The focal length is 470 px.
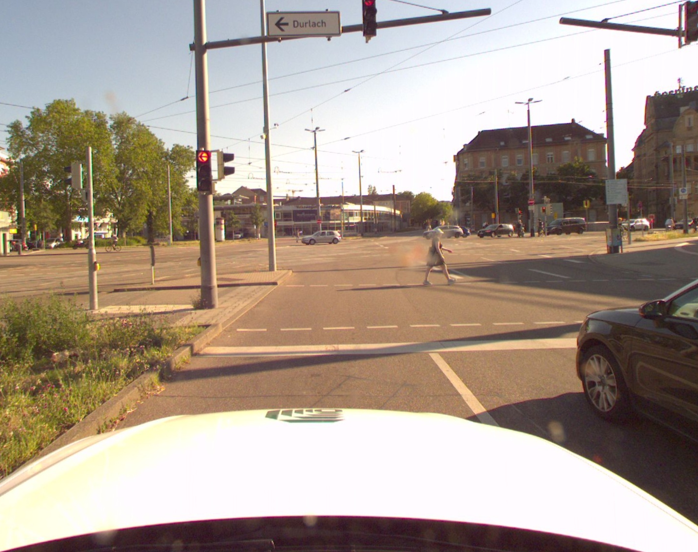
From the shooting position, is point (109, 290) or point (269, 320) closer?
point (269, 320)

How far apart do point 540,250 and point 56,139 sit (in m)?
59.7

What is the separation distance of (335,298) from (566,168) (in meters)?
80.1

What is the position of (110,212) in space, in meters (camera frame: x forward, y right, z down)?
(62.15, -33.64, -8.76)

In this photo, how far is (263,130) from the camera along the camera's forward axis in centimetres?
1654

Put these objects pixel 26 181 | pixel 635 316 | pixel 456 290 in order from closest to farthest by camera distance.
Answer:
1. pixel 635 316
2. pixel 456 290
3. pixel 26 181

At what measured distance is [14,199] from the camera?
53.0 meters

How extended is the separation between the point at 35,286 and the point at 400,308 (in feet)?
39.5

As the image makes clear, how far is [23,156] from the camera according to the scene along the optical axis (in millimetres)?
61413

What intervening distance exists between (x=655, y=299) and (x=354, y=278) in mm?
12015

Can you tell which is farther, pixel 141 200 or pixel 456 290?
pixel 141 200

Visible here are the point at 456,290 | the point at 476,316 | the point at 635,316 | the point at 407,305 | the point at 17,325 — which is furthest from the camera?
the point at 456,290

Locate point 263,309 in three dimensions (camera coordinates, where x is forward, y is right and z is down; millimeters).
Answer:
(9288, -1748, 650)

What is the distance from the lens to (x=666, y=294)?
3.64 m

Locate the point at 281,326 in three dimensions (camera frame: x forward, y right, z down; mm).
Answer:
(7591, -1123, 793)

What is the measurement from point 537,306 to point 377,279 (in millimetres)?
5919

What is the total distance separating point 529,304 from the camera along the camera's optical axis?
9943mm

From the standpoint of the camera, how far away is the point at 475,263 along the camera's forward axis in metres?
21.1

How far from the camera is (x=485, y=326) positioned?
306 inches

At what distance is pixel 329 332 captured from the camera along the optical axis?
725 centimetres

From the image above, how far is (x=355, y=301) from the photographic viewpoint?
10.4 meters

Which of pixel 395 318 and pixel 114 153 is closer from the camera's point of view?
pixel 395 318

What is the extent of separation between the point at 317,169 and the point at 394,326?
51578 mm
